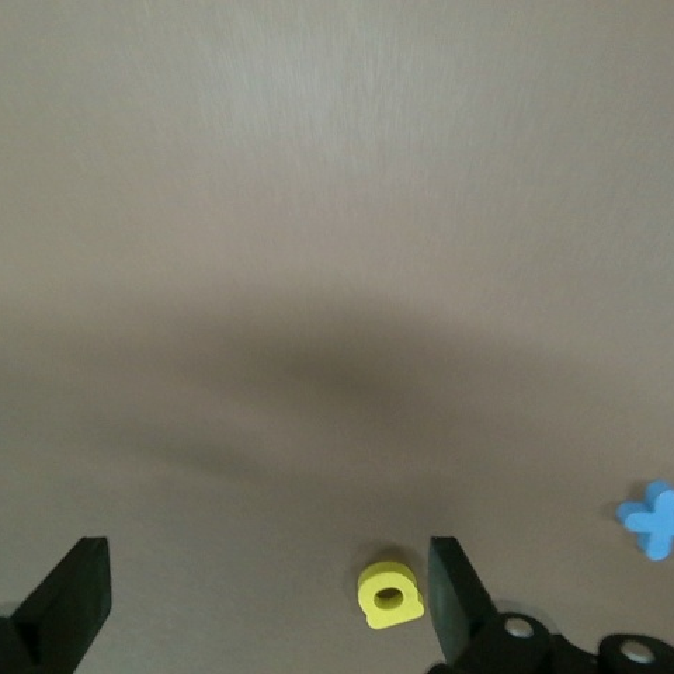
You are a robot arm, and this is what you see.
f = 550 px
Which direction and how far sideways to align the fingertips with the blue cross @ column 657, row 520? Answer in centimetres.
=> right: 14.2 cm
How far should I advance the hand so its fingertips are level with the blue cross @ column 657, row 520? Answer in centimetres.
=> 3.7 cm
